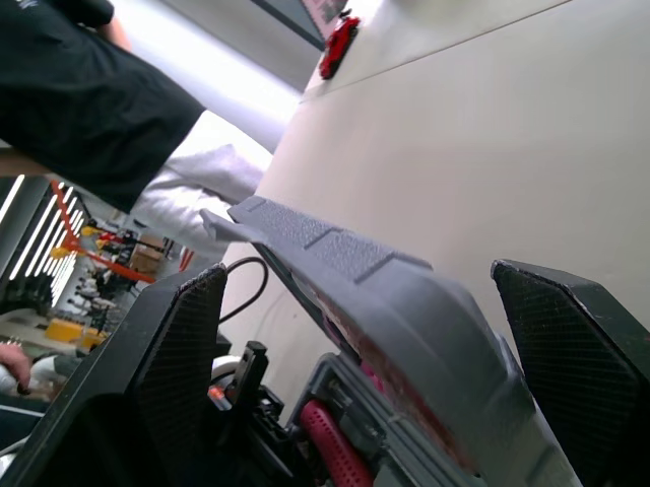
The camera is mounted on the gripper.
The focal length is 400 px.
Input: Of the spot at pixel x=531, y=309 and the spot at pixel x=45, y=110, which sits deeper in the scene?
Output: The spot at pixel x=45, y=110.
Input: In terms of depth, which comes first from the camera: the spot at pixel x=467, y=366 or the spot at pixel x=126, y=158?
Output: The spot at pixel x=467, y=366.
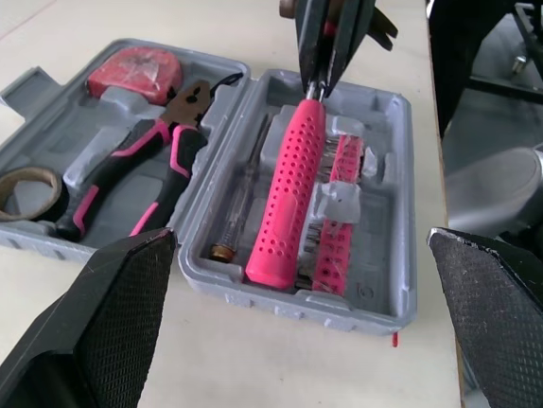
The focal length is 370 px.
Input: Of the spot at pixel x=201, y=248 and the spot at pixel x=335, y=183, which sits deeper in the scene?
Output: The spot at pixel x=335, y=183.
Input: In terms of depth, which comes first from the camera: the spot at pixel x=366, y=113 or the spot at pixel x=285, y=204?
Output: The spot at pixel x=285, y=204.
